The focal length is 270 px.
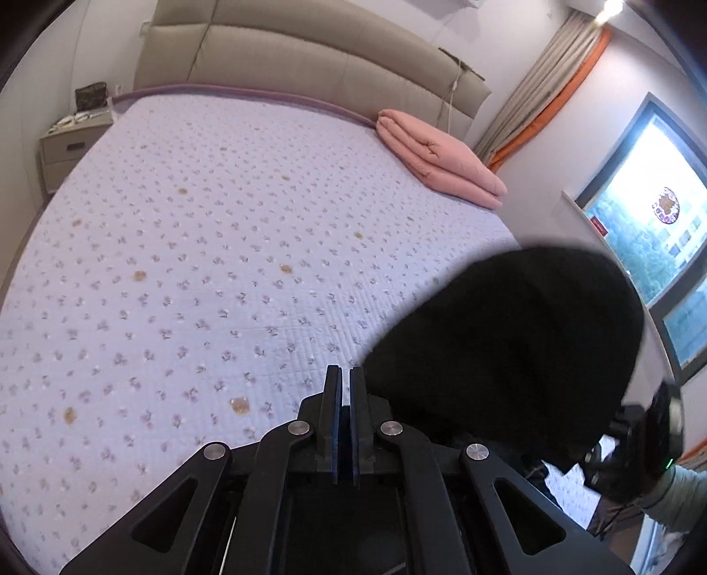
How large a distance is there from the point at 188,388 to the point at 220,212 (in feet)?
1.035

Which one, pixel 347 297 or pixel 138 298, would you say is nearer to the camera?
pixel 138 298

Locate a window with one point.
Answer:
(654,230)

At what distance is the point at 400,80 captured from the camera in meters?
1.080

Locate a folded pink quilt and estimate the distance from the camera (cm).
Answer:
(438, 159), 93.5 cm

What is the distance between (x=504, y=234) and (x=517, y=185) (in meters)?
1.026

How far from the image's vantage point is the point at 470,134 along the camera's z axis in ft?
5.491

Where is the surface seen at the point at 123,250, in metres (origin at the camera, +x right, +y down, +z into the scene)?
(-0.342, -0.075, 0.305)

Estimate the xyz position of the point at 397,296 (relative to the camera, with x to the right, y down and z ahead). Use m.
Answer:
(0.088, -0.006, 0.495)

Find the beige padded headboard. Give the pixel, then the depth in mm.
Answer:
(309,67), 888 mm

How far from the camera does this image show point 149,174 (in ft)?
1.351

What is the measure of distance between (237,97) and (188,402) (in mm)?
1163

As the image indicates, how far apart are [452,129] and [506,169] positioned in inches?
27.76

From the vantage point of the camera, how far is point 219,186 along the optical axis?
1.553 feet

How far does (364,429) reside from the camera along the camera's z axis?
8.3cm

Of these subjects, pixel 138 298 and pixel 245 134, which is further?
pixel 245 134

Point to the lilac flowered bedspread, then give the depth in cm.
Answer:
(212, 248), 38.3 cm

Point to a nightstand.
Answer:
[71, 142]

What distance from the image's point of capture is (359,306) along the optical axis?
1.442ft

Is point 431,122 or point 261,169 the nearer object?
point 261,169

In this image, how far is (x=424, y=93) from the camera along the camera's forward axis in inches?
46.17

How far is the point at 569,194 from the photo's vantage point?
136.4 centimetres
